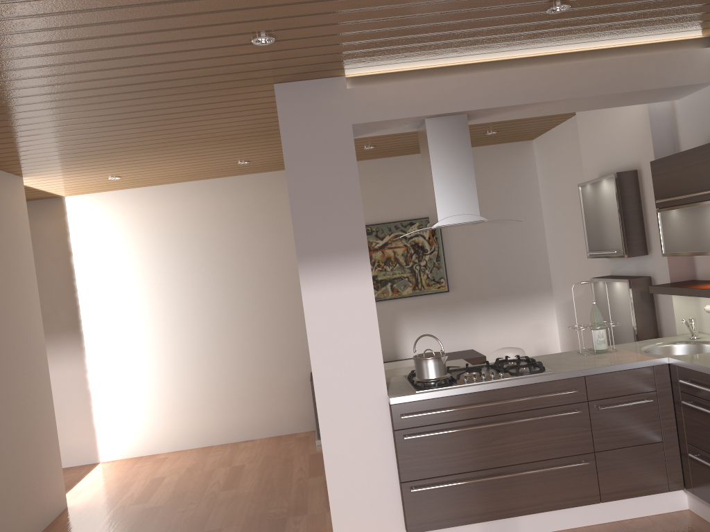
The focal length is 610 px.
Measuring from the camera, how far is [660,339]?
4000 millimetres

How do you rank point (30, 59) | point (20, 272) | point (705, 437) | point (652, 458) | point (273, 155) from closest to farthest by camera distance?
point (30, 59) < point (705, 437) < point (652, 458) < point (20, 272) < point (273, 155)

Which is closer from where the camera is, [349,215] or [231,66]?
[231,66]

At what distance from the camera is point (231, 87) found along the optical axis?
336 centimetres

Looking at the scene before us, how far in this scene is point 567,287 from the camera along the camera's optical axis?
6.11 meters

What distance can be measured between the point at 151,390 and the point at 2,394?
206 centimetres

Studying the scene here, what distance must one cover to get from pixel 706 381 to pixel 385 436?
169 centimetres

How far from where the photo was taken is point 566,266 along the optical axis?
6.06m

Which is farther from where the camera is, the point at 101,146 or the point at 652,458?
the point at 101,146

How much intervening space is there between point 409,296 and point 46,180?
355 centimetres

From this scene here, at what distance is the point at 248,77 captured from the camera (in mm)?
3230

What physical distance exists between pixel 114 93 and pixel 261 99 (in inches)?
33.2

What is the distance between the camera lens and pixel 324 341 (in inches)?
134

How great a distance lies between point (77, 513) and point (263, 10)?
4.19 meters

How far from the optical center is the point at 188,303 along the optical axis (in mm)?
6255

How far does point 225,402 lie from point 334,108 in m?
3.85

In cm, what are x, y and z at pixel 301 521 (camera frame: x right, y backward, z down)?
(-36, -410, 170)

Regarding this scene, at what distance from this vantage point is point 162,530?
4.24 meters

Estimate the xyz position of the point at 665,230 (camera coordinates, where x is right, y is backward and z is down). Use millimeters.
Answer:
(1900, -3756, -218)

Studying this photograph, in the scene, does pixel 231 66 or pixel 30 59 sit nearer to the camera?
pixel 30 59

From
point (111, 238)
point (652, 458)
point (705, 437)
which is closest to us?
point (705, 437)

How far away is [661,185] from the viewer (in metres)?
3.73

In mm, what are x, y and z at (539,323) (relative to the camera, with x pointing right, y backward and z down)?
(1944, -6493, 604)
